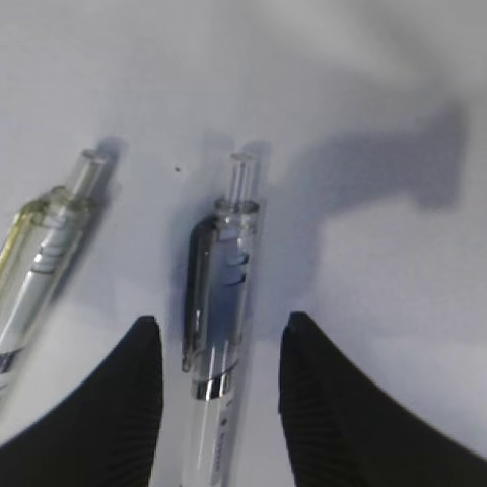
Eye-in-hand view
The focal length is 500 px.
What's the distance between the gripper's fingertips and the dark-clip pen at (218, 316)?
3 millimetres
